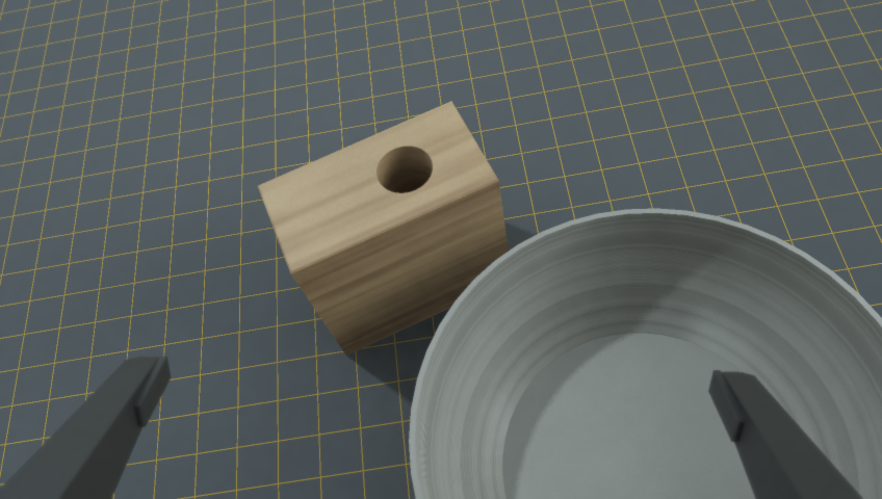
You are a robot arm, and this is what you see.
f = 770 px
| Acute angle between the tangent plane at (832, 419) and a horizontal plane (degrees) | 52 |
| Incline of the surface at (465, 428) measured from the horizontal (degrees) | 55 |
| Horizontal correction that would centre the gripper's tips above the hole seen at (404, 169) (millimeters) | 75 |
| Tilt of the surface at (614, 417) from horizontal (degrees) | 0 |
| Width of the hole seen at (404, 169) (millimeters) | 16 |
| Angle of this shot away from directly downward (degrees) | 30 |
